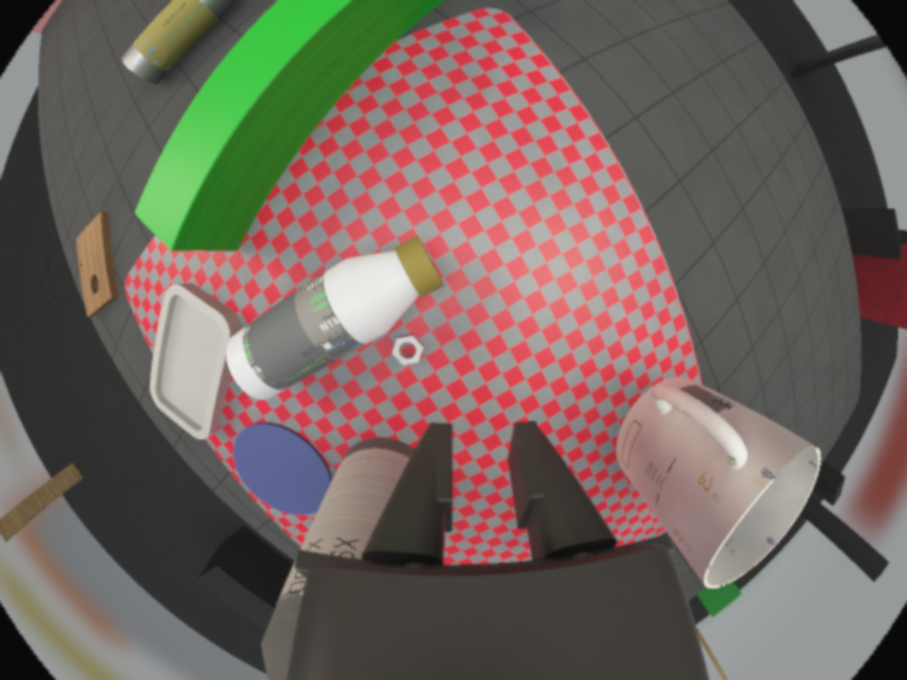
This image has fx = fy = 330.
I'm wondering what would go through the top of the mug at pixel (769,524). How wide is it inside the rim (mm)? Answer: ~96 mm.
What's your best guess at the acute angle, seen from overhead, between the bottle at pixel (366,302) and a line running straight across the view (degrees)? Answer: ~27 degrees.
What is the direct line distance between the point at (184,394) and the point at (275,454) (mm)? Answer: ~91 mm.
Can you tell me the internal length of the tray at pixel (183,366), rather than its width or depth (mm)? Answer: ~96 mm.
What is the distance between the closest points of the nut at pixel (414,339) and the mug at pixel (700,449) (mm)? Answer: ~142 mm.
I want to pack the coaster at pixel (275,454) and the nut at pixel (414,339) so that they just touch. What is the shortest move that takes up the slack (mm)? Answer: ~95 mm.
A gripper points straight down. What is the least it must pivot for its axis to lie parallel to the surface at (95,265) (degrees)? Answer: ~90 degrees.
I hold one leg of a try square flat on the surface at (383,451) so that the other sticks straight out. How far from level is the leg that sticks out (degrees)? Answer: ~1 degree.
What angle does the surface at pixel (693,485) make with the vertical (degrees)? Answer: ~1 degree.
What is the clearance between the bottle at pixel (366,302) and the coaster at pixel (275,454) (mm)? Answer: ~36 mm.
